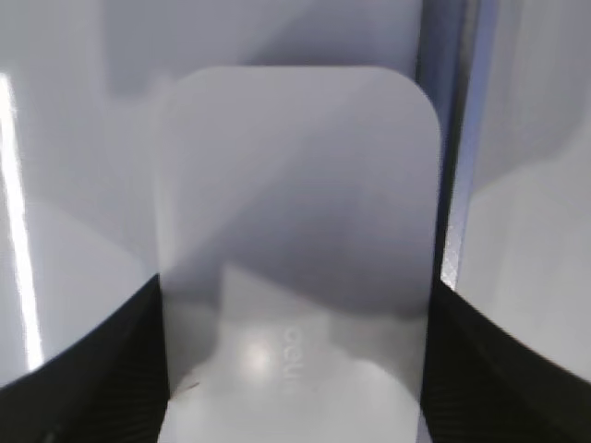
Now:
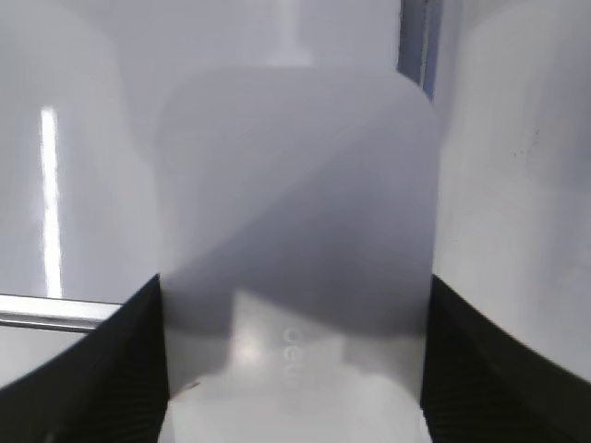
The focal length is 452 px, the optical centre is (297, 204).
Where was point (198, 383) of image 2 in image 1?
moved
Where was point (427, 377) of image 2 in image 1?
on the gripper
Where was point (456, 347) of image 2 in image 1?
on the gripper
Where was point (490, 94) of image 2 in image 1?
[571, 98]
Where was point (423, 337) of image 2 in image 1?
on the gripper
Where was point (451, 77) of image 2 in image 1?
[504, 69]
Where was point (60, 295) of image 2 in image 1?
out of view
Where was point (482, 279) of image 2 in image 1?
hidden
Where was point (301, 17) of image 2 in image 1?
out of view
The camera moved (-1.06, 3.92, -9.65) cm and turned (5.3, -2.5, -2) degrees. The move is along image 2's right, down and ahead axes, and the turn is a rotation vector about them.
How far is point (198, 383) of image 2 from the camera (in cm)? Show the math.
In image 1: it moved, so can't triangulate
Depth ≈ 11.0 cm
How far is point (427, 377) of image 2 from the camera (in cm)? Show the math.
In image 1: it moves with the camera, so can't triangulate
Depth ≈ 10.3 cm
